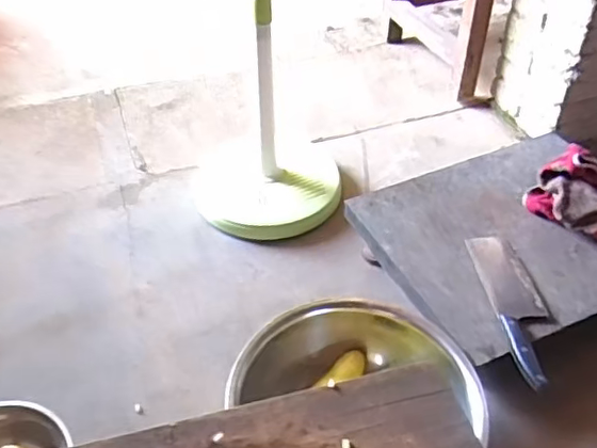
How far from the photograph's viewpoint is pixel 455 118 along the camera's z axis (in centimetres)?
165.2

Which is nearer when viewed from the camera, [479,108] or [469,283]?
[469,283]

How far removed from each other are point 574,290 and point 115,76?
1382mm

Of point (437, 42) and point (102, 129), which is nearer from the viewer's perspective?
point (102, 129)

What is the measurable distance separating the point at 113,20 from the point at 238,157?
3.230 ft

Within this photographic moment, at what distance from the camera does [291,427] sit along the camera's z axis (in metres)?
0.621

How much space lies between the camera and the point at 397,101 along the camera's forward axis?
5.946ft

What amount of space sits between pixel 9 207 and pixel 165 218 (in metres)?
0.359

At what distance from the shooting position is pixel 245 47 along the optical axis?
188.6 cm

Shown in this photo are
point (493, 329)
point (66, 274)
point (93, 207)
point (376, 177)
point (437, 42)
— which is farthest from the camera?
point (437, 42)

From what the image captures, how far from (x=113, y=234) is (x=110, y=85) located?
0.679 metres

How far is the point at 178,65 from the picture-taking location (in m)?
1.854

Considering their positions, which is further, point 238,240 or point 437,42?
point 437,42

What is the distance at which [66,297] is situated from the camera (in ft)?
3.829

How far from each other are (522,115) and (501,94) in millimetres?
86

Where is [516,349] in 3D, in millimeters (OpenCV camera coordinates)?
(326, 188, 952)

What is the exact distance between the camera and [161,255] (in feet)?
4.105

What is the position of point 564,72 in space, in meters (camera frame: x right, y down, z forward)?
(0.592, -0.339, 1.420)

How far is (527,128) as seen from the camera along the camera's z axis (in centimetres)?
155.9

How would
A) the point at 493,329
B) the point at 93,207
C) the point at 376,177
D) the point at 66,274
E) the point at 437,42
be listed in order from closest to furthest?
1. the point at 493,329
2. the point at 66,274
3. the point at 93,207
4. the point at 376,177
5. the point at 437,42

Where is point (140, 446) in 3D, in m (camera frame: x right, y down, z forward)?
(-0.153, 0.215, 0.597)

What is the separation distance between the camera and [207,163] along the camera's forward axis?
1.440 m

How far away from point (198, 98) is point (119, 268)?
63.1 cm
